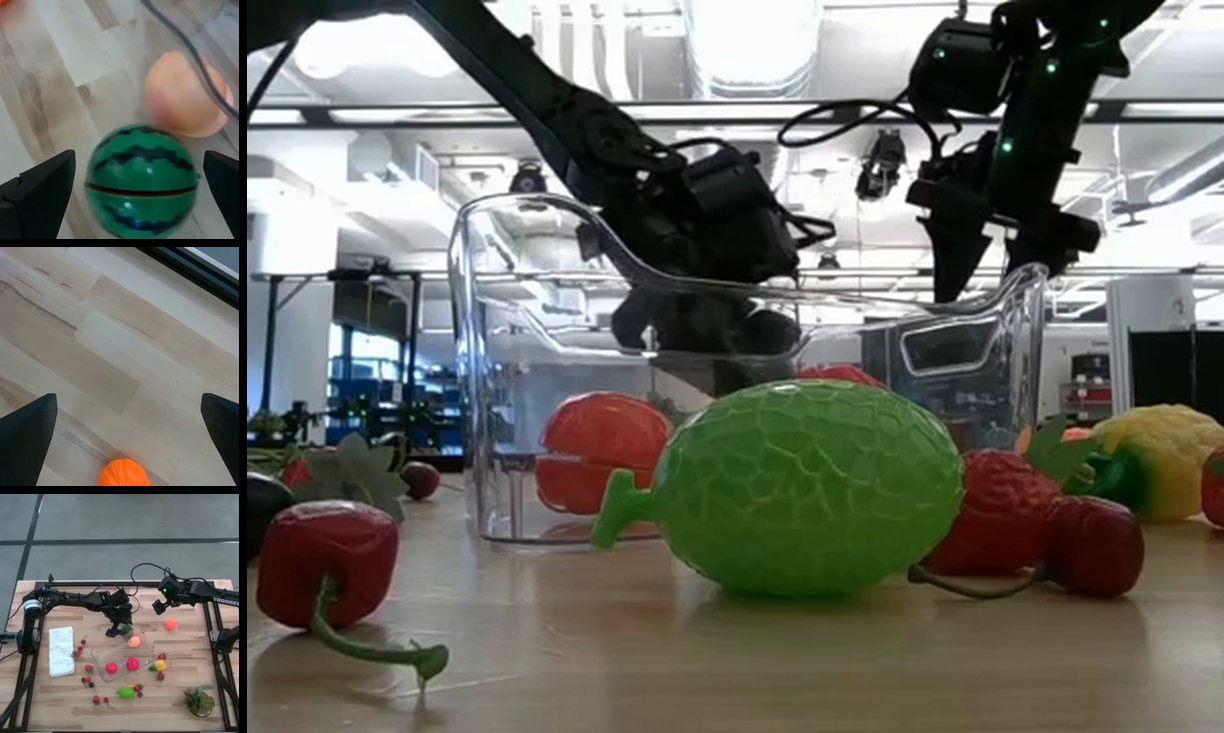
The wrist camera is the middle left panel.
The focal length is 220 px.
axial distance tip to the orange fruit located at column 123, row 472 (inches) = 2.4
